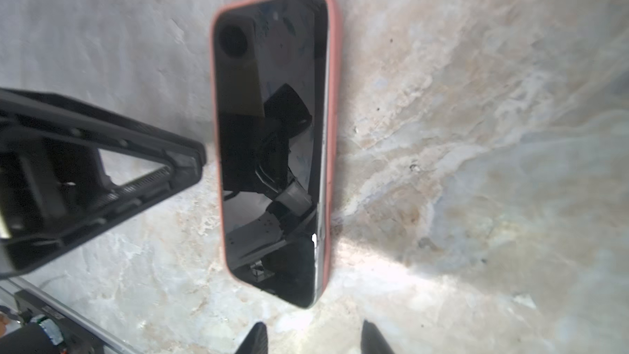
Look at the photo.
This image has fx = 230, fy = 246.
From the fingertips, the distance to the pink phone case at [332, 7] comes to 5.0 inches.
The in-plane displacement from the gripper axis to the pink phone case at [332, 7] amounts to 0.4 inches to the right and 4.4 inches up.
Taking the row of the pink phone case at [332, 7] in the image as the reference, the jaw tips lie below it.
